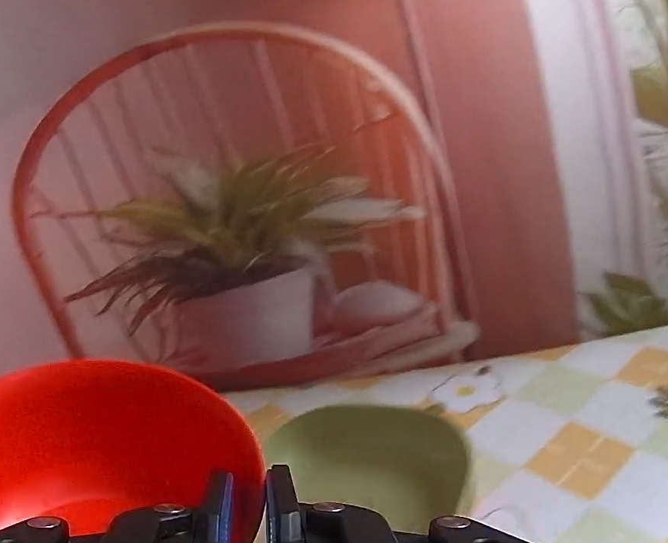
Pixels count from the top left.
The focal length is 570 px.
The distance from the camera to pixel <460, 278> is 567 mm.
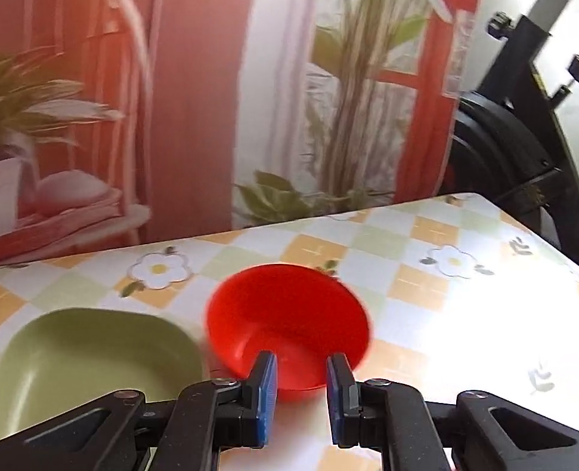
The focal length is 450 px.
The distance from the camera to pixel <316, 373> is 331 mm.
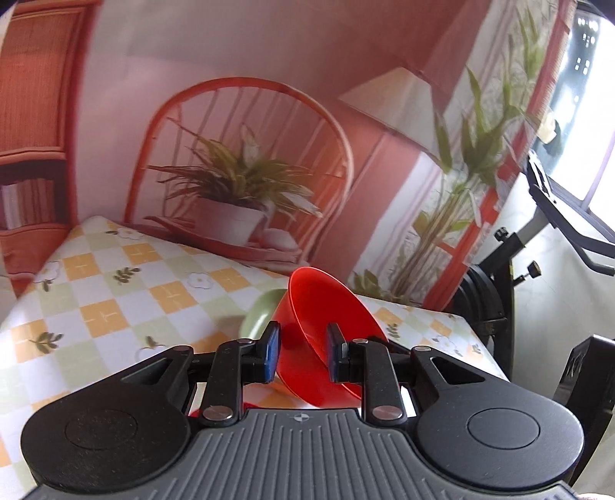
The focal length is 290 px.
The distance from the camera to pixel <175, 212> is 529 mm.
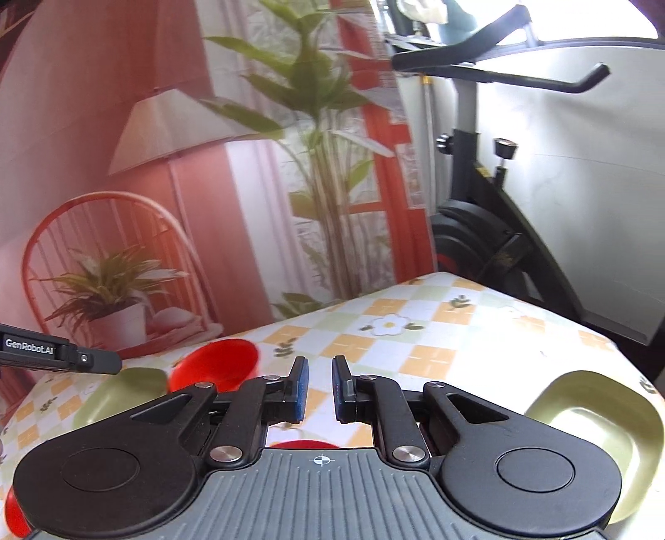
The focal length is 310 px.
The distance from the camera to pixel <122, 516> is 33 mm.
